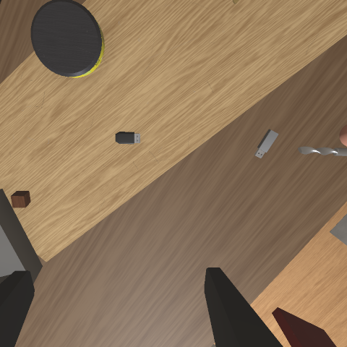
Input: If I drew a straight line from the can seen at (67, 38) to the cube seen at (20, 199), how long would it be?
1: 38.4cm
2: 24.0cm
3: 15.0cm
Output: 2
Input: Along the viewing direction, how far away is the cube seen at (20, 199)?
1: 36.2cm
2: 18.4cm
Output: 1
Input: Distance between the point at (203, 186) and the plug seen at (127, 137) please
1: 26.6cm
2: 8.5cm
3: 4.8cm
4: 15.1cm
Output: 4
